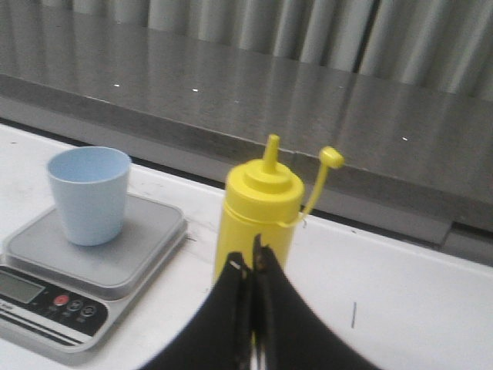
> Is the bottle at pixel 264,193 found to the left or right of the cup at pixel 82,175 in this wrist-cam image?
right
> Look at the bottle at pixel 264,193: is the scale at pixel 65,292 to its left or its right in the photo?
left
> If the robot picked up the scale at pixel 65,292, which way would it have to carry it in the image to reach the cup at pixel 82,175, down or up?
up
> The bottle at pixel 264,193 remains still. In the picture, must the scale at pixel 65,292 travel down or up to get to it?
up
